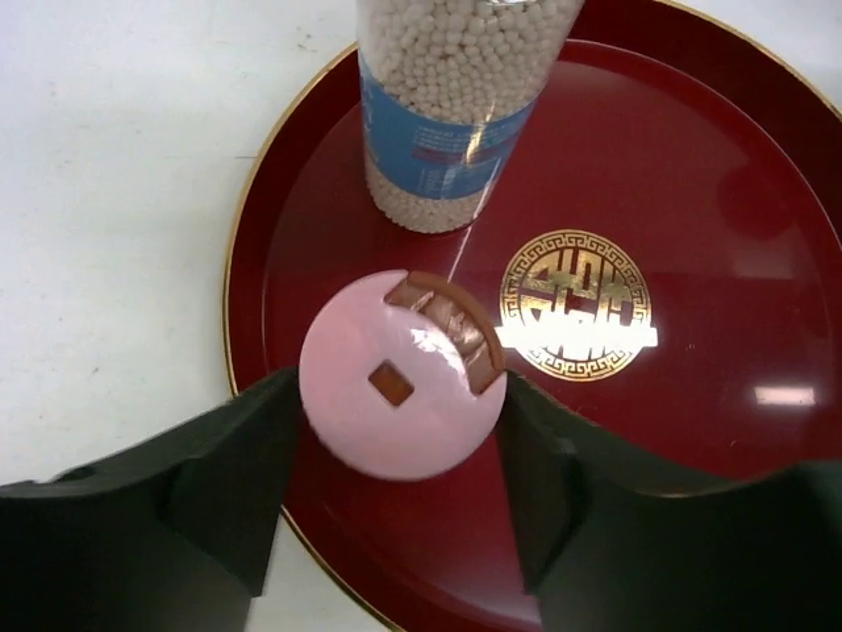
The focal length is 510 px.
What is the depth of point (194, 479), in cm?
8.4
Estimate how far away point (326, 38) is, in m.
0.254
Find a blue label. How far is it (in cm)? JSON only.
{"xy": [440, 161], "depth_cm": 16.6}
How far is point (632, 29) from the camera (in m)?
0.251
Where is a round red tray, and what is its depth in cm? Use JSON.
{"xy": [665, 207], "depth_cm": 24.6}
